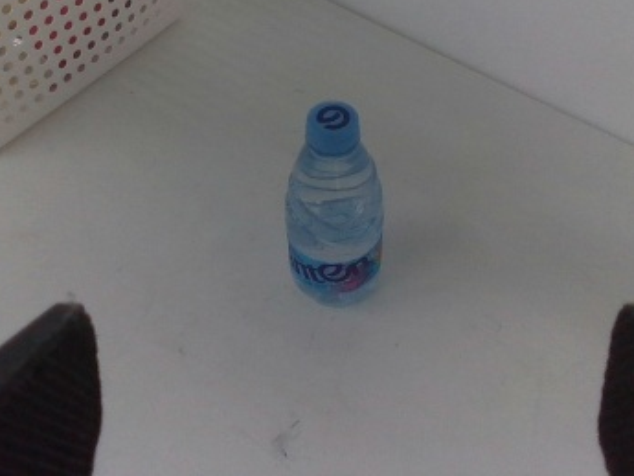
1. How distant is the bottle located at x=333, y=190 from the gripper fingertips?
385 millimetres in a straight line.
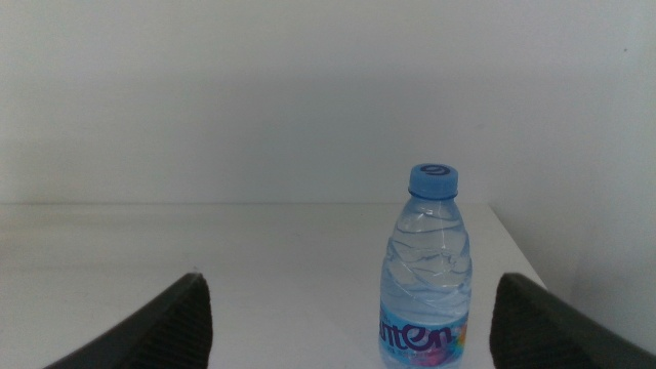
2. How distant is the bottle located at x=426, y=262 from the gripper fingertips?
197 millimetres in a straight line.
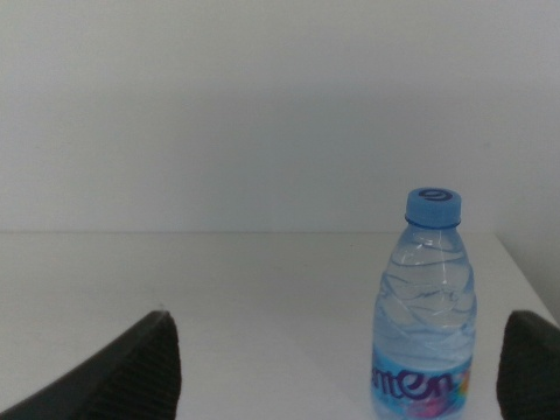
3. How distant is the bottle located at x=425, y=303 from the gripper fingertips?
199 millimetres in a straight line.
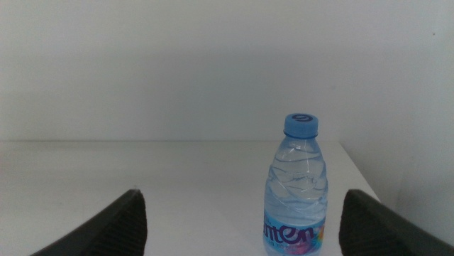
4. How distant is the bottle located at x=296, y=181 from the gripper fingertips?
195 millimetres in a straight line.
